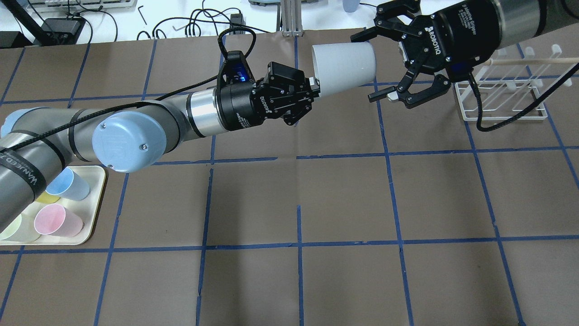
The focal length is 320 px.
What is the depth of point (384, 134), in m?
0.900
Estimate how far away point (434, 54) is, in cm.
42.0
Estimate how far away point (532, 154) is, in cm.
85.2
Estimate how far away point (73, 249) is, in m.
0.811
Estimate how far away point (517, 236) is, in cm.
76.9
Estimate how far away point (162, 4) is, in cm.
129.1
